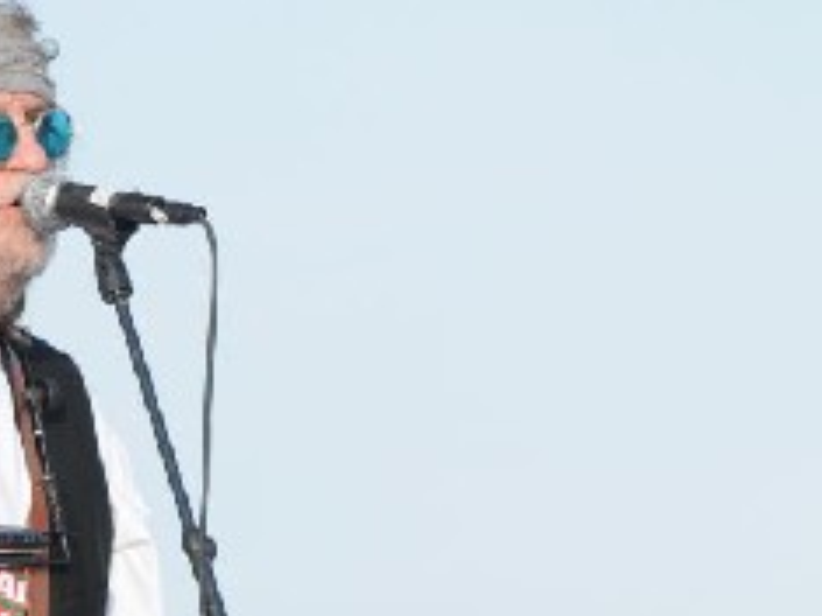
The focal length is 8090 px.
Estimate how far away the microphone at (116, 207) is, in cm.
853.1
